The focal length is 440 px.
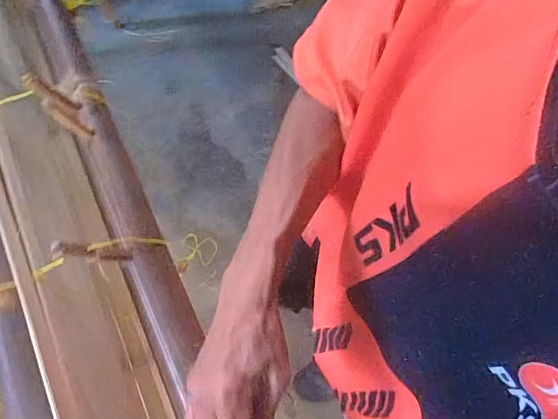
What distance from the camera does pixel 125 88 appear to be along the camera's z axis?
1.529 m

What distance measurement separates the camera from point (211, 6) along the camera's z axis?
1.691m

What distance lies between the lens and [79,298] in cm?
48.3

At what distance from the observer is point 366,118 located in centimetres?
33.2

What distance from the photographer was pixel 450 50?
23.8cm

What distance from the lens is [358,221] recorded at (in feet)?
1.244

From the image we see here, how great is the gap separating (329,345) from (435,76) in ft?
0.992

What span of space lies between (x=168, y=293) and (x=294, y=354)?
92.0cm

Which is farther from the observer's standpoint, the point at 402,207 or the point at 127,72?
the point at 127,72

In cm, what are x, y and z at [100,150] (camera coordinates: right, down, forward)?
(-19.6, -6.4, 47.9)

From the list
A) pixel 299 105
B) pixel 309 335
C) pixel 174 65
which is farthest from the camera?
pixel 174 65

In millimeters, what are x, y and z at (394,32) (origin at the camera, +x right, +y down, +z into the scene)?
(71, -109, 277)

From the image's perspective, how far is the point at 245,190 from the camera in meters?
1.409

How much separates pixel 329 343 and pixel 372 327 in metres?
0.086

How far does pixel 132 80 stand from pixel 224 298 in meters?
1.408

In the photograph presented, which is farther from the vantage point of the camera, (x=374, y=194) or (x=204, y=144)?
(x=204, y=144)

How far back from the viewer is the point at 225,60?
1756mm

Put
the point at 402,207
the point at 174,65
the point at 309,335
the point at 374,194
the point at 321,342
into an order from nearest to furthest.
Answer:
the point at 402,207
the point at 374,194
the point at 321,342
the point at 309,335
the point at 174,65

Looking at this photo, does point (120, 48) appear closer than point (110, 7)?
Yes

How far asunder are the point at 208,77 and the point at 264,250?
4.898 ft

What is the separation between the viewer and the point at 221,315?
0.325 meters

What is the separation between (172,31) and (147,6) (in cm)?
17.1

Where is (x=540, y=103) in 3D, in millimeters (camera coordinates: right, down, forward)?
(105, -42, 183)
